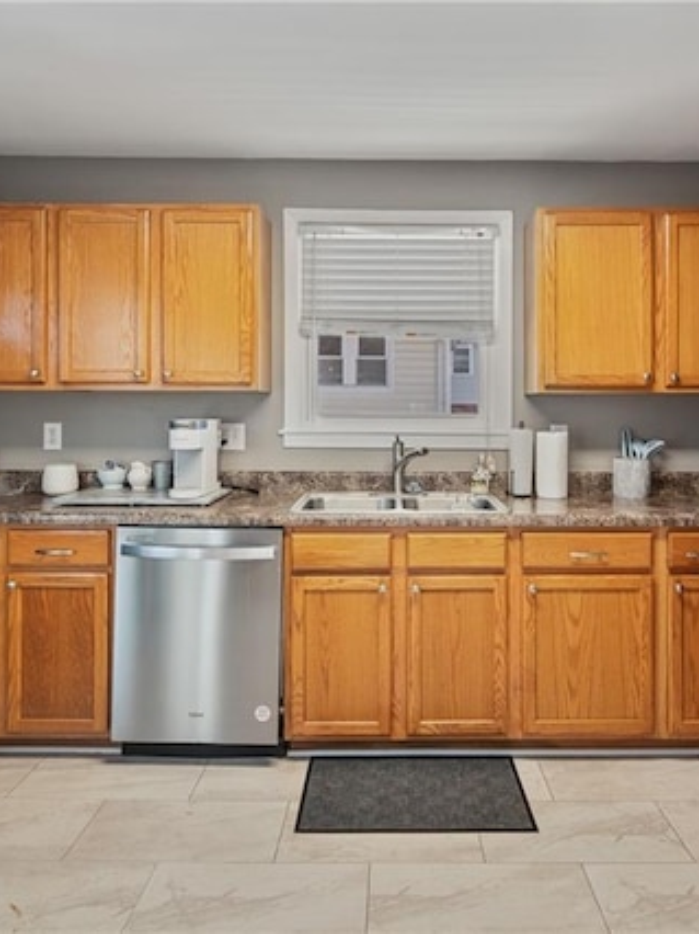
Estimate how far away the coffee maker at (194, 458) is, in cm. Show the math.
Endpoints: (194, 418), (194, 498)
Actual span ≈ 32.2 cm
Span in pixels = 498 - 418 = 80 px
Focal length ≈ 850 px
Depth = focal length · actual span / span in pixels = 850 · 32.2 / 80 = 342.1 cm
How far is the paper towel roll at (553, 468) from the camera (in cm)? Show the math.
Endpoints: (551, 428), (551, 500)
Actual span ≈ 30.4 cm
Span in pixels = 500 - 428 = 72 px
Depth = focal length · actual span / span in pixels = 850 · 30.4 / 72 = 358.9 cm
